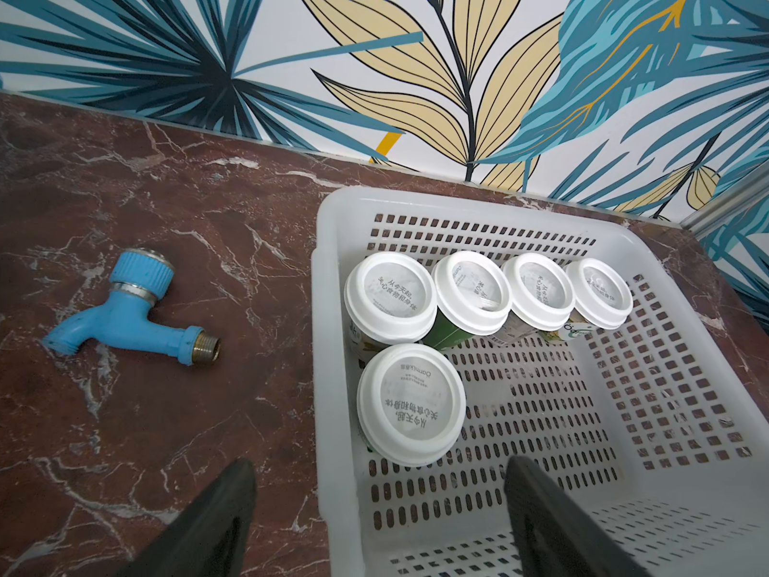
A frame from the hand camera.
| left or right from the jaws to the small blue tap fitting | Left. |
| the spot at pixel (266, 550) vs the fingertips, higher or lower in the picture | Lower. |
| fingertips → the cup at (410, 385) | 12.4 centimeters. |
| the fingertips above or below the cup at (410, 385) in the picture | Below. |
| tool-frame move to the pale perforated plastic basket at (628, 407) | Right: 25.3 centimeters, down: 16.2 centimeters, forward: 17.8 centimeters. |
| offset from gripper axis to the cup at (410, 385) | Right: 2.1 centimeters, down: 6.5 centimeters. |
